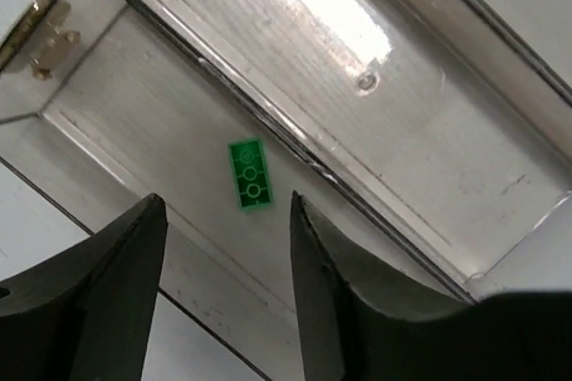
(1) What's the depth of the green brick seen at (x=252, y=179) in this frame? Tell me briefly.
Solution: It's 9 inches away.
